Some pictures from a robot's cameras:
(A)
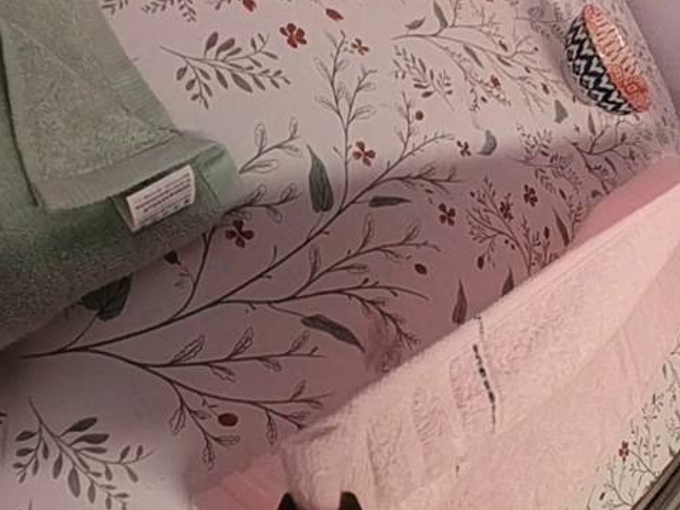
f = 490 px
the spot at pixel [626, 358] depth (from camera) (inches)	14.1
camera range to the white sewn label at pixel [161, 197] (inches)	6.7
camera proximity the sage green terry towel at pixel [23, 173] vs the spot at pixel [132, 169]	sage green terry towel at pixel [23, 173]
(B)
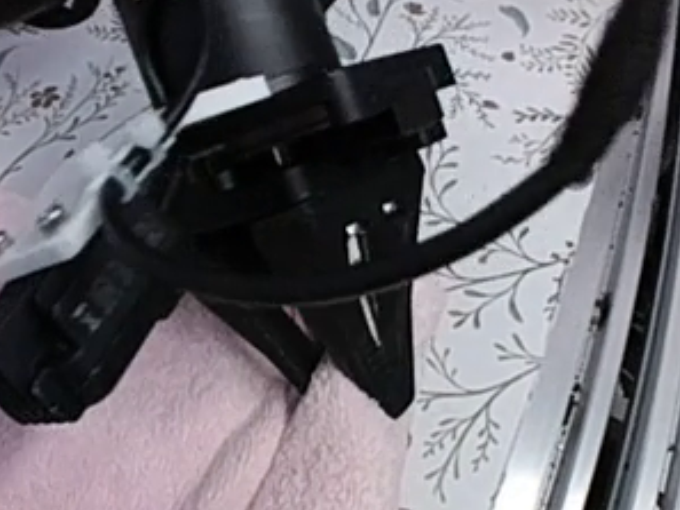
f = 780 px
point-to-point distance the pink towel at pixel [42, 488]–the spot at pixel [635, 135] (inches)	12.6
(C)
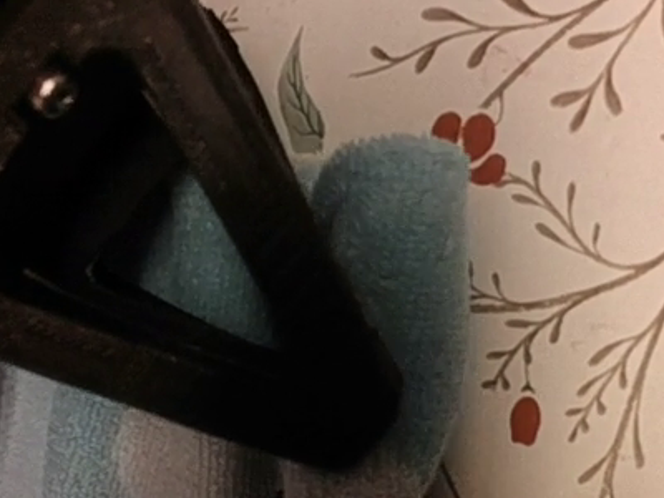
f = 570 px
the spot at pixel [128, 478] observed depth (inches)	3.9
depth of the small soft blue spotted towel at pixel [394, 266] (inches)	3.4
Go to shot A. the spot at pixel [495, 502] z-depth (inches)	9.7
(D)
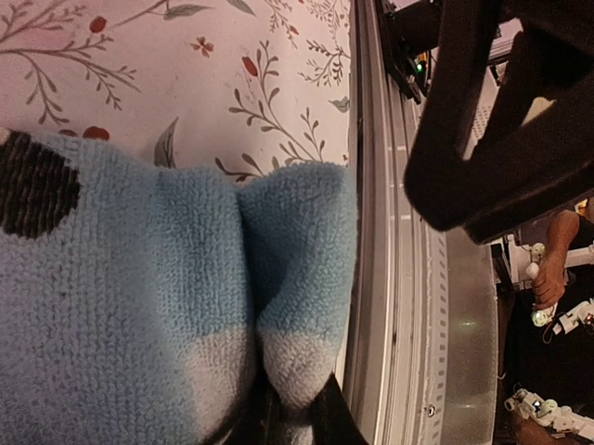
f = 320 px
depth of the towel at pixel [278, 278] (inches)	3.1
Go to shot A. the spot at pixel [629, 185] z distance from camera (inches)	17.1
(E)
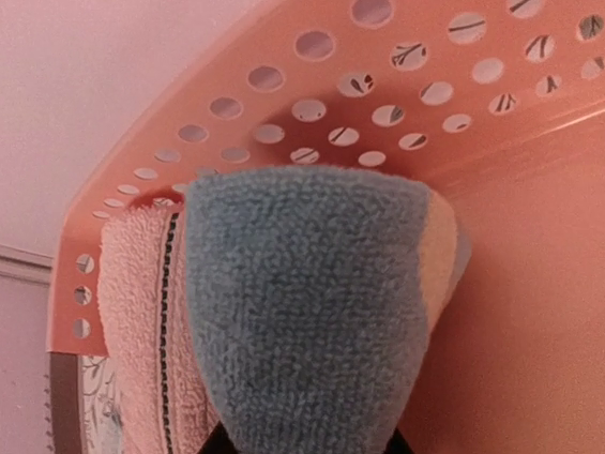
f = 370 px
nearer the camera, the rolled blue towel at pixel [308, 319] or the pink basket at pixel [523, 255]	rolled blue towel
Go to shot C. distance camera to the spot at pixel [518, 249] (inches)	3.8
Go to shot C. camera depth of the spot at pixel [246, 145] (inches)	2.6
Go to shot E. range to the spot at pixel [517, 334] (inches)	3.5
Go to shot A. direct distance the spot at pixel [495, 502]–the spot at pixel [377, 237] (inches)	6.6
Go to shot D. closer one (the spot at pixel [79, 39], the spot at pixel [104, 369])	spot at pixel [104, 369]
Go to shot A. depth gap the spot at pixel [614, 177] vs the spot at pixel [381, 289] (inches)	7.2
